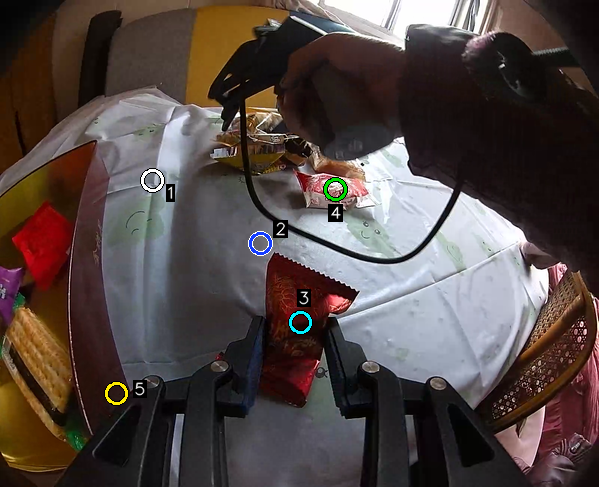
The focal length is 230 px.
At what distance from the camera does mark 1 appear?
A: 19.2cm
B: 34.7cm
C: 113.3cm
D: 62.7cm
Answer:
A: 19.2cm
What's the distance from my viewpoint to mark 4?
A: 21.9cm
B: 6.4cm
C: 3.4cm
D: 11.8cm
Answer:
A: 21.9cm
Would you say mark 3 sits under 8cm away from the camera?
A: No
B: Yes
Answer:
A: No
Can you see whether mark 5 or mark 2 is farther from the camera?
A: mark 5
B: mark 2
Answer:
B: mark 2
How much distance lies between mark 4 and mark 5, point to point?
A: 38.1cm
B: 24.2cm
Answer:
B: 24.2cm
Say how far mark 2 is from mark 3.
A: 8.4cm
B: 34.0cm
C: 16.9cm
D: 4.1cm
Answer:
A: 8.4cm
